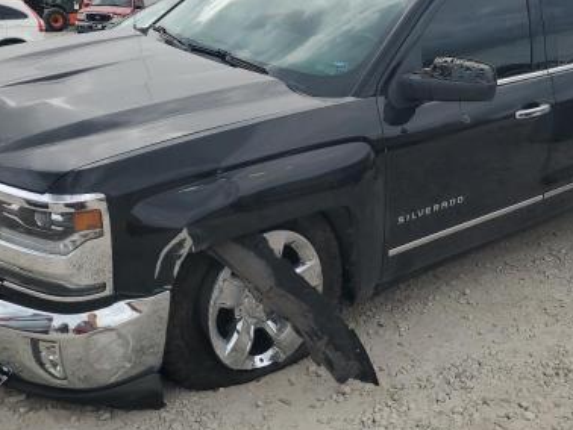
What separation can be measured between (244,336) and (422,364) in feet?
2.84

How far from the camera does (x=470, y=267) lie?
4530mm

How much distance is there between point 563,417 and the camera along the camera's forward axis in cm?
312

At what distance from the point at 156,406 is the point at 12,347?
57 centimetres

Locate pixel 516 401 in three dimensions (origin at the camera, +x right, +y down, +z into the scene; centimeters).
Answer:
(94, 77, 323)

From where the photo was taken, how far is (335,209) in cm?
316

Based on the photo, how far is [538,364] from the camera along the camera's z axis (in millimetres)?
3515

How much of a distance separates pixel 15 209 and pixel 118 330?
53 cm

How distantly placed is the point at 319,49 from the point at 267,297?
3.88 ft

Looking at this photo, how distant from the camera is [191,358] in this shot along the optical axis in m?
3.06

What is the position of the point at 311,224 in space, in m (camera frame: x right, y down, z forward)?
(0.10, 0.04, 3.18)

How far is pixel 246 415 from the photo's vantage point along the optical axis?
3110 mm

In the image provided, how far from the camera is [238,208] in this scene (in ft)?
9.26

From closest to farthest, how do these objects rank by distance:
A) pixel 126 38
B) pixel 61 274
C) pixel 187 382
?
pixel 61 274 < pixel 187 382 < pixel 126 38

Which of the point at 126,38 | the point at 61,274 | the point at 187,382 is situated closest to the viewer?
the point at 61,274

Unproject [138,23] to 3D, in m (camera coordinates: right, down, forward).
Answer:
(-0.88, -1.15, 4.69)

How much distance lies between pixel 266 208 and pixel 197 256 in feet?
1.00

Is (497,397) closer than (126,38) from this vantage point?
Yes

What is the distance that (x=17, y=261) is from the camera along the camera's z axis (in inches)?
106

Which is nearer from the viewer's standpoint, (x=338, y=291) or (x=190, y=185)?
(x=190, y=185)

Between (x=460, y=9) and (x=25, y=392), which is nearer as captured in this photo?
(x=25, y=392)

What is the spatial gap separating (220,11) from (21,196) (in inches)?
74.3

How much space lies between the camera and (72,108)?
2973 mm
